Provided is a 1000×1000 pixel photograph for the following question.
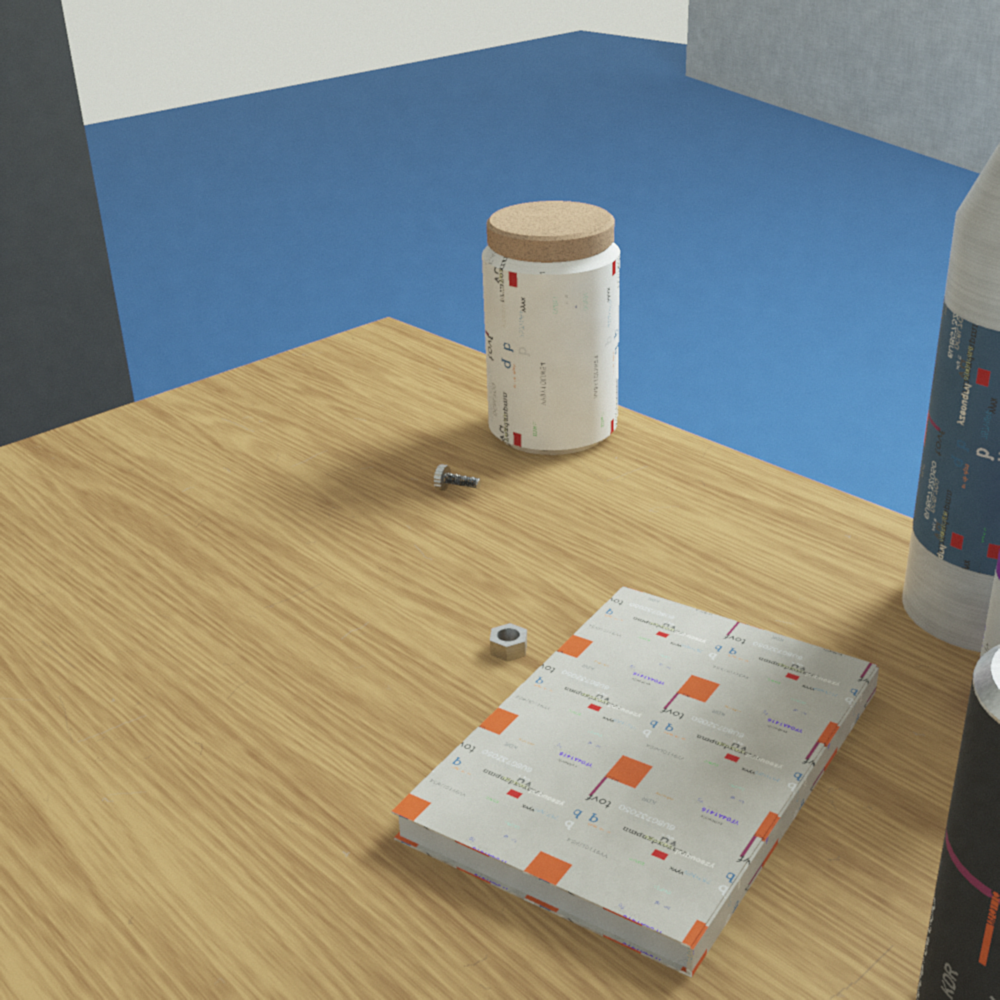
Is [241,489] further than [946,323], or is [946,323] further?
[241,489]

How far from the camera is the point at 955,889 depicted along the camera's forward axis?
36.7cm

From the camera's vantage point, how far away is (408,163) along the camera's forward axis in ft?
13.83

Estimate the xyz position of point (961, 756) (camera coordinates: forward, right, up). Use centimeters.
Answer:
(35.8, 12.8, -7.1)

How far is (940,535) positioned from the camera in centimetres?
56.9

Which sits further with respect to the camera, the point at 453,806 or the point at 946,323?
the point at 946,323

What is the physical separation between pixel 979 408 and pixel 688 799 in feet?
0.66

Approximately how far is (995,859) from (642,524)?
0.35 metres

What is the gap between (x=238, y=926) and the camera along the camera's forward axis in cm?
45.0

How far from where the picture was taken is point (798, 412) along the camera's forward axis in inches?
96.67

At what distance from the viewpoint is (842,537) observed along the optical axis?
66.9cm

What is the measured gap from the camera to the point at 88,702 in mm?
566

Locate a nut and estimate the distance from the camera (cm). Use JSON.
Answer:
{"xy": [508, 642], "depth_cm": 58.1}

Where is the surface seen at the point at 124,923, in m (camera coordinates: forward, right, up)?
(0.453, -0.132, -0.148)

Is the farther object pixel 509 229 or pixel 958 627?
pixel 509 229

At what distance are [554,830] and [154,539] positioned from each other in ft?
1.04

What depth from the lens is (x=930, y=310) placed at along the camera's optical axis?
290.4 centimetres

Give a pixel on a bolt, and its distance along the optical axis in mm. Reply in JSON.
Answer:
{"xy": [449, 478], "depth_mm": 722}

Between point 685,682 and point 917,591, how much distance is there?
0.425 ft
